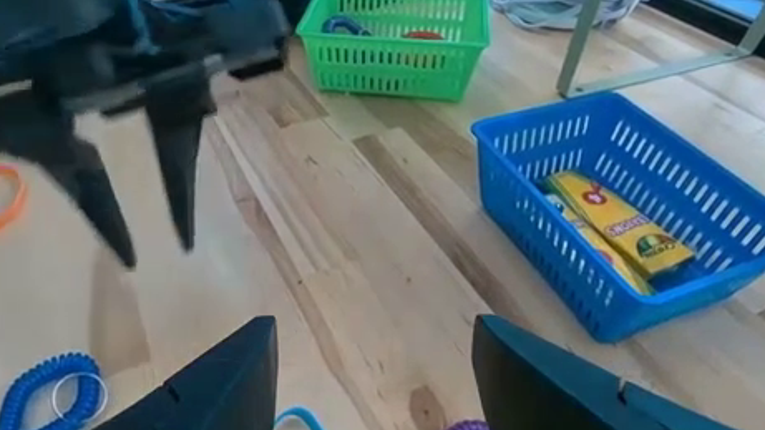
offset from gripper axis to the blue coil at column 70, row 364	left 0.147 m, down 0.101 m
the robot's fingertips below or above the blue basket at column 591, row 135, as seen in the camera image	below
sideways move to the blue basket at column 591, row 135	right 0.164 m
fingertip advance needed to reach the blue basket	0.273 m
